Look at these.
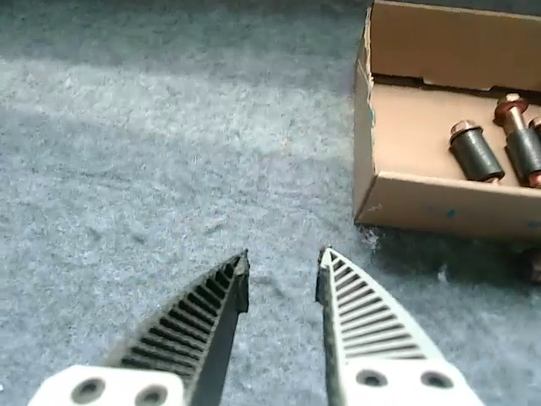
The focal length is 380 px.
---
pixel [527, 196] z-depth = 181mm
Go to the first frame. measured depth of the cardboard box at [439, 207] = 199mm
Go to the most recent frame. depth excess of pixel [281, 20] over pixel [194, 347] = 247mm
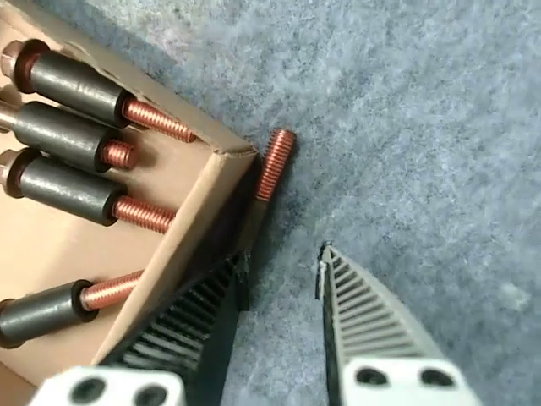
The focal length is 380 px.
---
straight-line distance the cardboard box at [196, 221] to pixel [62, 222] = 87mm
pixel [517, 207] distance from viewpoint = 139mm
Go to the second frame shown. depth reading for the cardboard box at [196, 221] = 108mm
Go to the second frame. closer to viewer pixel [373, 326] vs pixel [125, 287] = pixel [373, 326]
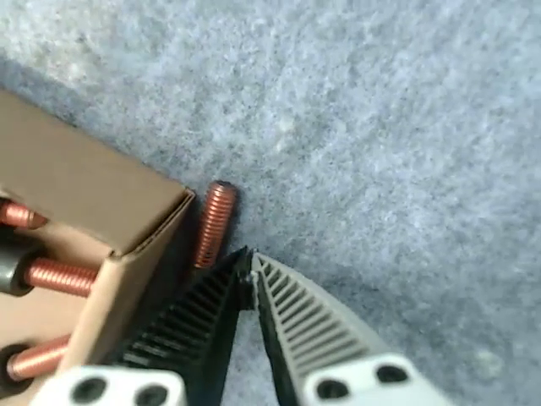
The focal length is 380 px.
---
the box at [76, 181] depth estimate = 95mm
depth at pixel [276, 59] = 109mm
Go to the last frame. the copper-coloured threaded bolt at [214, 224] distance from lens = 120mm
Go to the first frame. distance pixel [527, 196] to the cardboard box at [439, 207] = 39mm
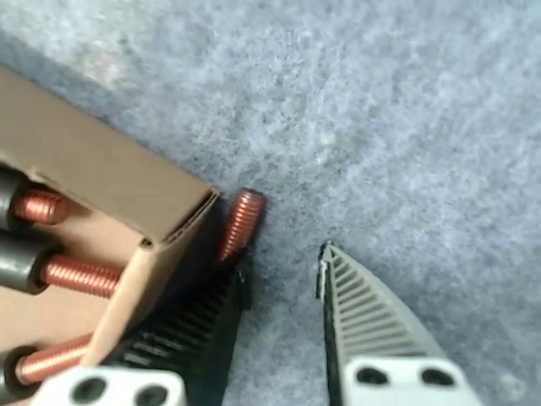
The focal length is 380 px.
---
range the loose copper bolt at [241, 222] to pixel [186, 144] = 30mm
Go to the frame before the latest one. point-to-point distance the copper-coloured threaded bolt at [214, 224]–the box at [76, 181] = 41mm
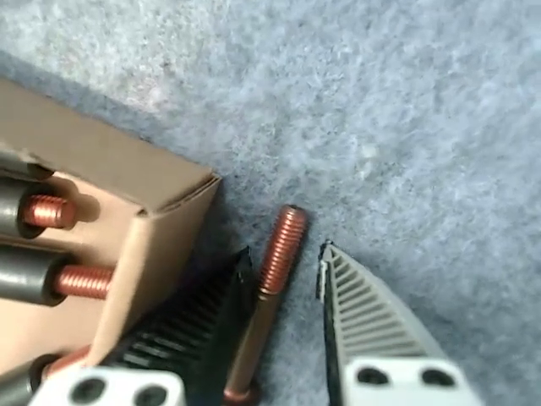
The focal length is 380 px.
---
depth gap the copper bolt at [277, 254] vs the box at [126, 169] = 28mm
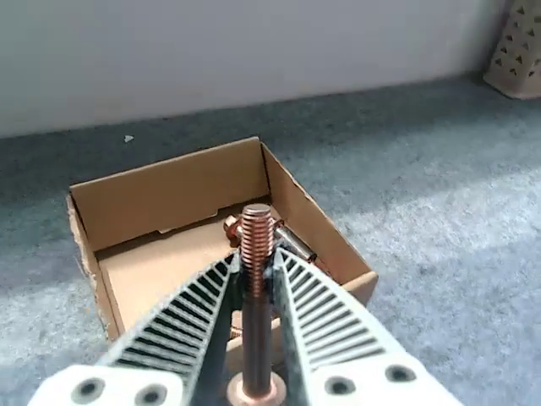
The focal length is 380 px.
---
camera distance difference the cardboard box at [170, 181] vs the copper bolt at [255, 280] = 167mm
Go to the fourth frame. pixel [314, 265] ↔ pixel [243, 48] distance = 71mm
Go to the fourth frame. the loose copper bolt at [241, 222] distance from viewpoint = 119mm
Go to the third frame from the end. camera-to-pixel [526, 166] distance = 113mm
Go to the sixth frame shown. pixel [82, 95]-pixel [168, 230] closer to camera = pixel [168, 230]
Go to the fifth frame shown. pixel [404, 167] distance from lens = 113mm
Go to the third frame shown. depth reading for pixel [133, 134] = 119mm
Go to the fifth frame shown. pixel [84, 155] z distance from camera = 89mm
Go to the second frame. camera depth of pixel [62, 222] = 163mm
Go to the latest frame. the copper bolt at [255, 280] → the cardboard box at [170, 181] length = 186mm
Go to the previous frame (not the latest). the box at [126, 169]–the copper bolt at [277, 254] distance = 51mm
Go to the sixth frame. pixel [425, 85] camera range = 535mm
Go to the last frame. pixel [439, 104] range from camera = 499mm
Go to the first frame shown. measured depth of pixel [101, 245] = 219mm
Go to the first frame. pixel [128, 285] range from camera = 207mm
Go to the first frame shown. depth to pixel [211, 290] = 113mm
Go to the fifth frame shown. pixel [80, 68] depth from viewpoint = 116mm
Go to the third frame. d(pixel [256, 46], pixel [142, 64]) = 34mm
